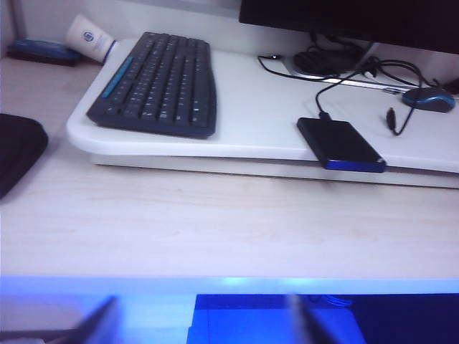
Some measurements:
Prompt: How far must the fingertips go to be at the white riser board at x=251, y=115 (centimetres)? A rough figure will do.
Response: 42 cm

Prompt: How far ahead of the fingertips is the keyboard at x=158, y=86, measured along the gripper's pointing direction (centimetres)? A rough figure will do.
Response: 42 cm

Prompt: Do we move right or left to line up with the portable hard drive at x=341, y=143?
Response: Right

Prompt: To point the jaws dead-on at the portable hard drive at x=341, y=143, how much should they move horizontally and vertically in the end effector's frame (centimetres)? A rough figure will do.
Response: Right: 15 cm, down: 10 cm

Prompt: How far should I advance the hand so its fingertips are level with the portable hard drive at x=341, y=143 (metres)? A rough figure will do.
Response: 0.33 m

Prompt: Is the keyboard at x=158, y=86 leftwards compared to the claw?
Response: Yes

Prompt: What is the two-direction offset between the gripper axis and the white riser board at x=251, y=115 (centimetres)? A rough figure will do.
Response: Right: 3 cm, down: 8 cm

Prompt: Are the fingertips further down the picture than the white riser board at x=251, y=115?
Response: Yes

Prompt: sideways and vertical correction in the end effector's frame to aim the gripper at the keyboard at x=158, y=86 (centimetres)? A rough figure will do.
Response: Left: 11 cm, down: 4 cm

